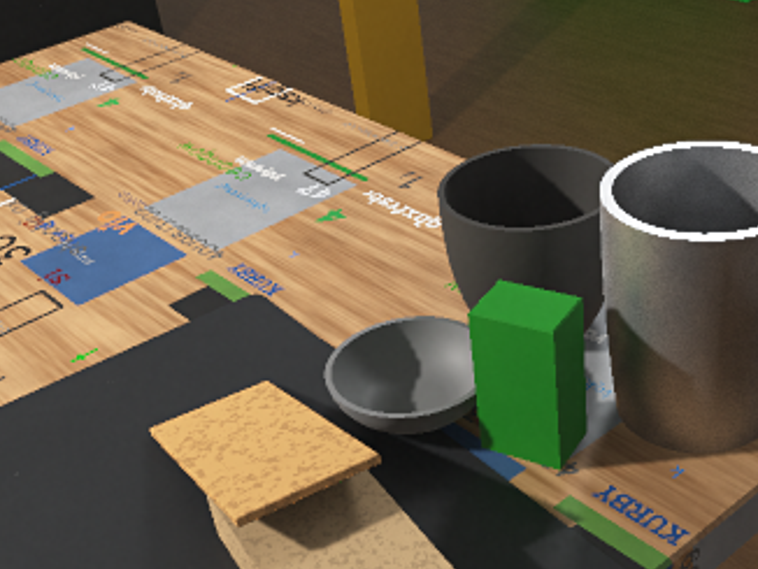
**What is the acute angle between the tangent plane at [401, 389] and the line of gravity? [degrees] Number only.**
89

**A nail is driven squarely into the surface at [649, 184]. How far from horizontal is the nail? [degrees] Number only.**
1

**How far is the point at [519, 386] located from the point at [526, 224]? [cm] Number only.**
15

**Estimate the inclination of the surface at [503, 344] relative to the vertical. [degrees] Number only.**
0

